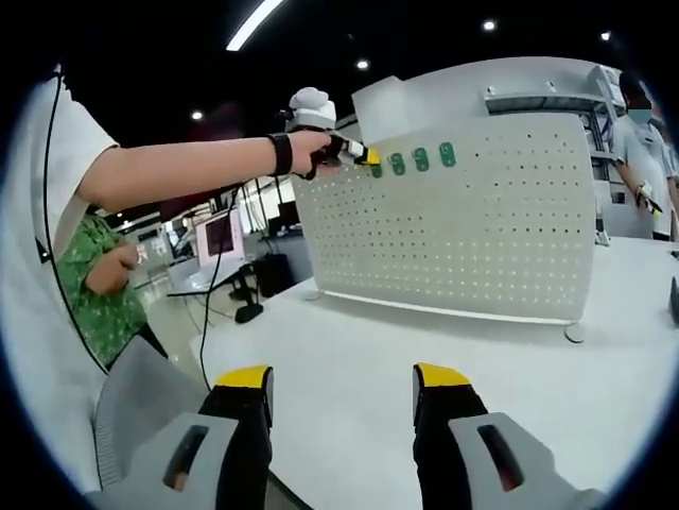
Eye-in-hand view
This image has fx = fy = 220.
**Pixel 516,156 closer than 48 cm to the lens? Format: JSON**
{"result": true}

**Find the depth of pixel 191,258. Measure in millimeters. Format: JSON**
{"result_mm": 3491}

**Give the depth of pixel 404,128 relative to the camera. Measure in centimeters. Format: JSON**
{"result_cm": 236}

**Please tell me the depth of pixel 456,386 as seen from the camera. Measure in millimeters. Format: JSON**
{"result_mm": 75}

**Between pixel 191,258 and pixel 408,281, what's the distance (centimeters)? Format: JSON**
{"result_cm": 423}

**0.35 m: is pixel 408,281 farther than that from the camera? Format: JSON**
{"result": true}

